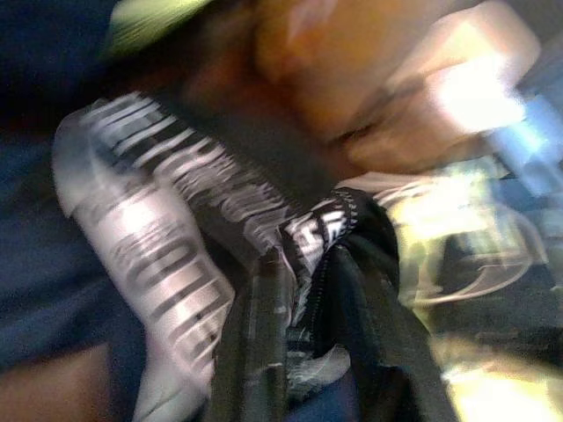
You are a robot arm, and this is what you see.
### Taking the waistband at pixel (167, 254) as the closer one, how much farther is the spot at (449, 128)?
23.4 cm

### What's the front-to-back distance from the spot at (227, 163) to the spot at (146, 40), relative to the camera?
8.0 cm

### How far is the spot at (180, 144) from me, looking through this camera?
20.4 cm

### Compute the depth of the spot at (352, 344) in camera coordinates.
7.8 cm

### Say the depth of the spot at (427, 206).
43.0 cm

